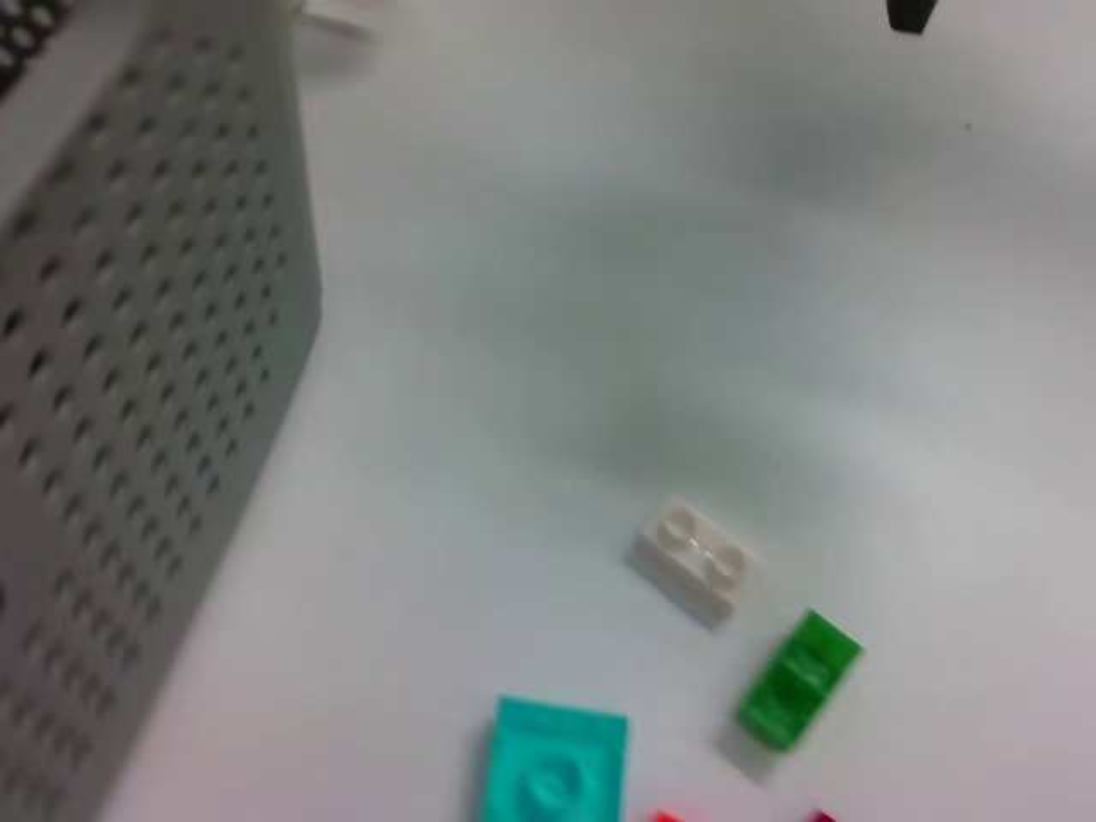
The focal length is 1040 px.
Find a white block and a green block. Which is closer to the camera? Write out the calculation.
White block: at (713, 569), depth ≈ 27.0 cm
Green block: at (557, 757), depth ≈ 24.5 cm
Depths: 24.5 < 27.0
Closer: green block
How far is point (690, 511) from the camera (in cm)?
27.8
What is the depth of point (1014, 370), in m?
0.319
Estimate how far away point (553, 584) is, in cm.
27.5
